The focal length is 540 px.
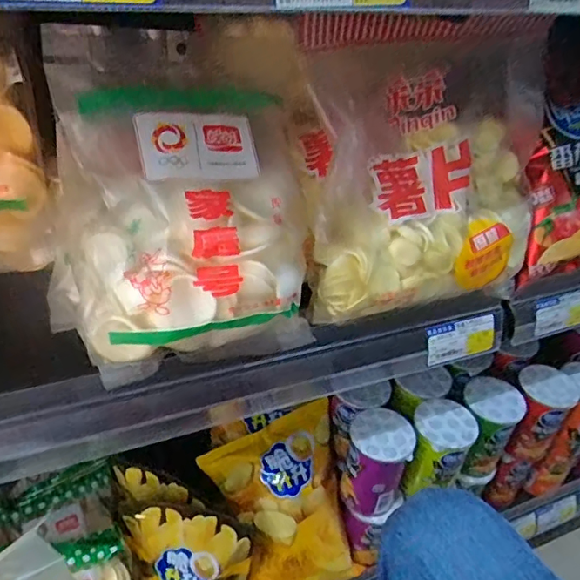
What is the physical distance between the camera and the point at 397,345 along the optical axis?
490 millimetres

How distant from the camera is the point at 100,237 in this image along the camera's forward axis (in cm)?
37.4

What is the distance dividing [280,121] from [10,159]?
0.215m

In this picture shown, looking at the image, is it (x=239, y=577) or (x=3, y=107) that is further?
(x=239, y=577)

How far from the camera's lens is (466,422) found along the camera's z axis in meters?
0.591

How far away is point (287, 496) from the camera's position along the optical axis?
23.30 inches

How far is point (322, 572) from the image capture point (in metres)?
0.604

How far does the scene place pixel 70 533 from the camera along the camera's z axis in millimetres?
575

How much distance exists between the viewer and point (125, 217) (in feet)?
1.212

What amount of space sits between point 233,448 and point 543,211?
1.315ft

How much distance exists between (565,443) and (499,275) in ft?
1.124

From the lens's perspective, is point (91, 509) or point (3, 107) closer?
point (3, 107)

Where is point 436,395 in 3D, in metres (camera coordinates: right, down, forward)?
(0.170, 0.123, 0.624)

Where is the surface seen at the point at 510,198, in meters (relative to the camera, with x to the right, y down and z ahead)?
(0.196, -0.082, 0.478)

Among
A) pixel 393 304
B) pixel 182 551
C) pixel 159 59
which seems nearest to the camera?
pixel 159 59

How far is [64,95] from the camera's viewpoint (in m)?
0.365

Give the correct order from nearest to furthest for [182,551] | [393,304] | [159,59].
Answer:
[159,59]
[393,304]
[182,551]

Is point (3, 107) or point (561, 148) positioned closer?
point (3, 107)

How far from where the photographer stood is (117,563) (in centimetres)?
55.0

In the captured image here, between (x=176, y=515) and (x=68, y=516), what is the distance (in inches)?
4.87

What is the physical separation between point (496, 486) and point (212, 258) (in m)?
0.561

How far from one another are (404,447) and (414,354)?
129 millimetres

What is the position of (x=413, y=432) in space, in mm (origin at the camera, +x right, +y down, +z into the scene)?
(133, 154, 582)
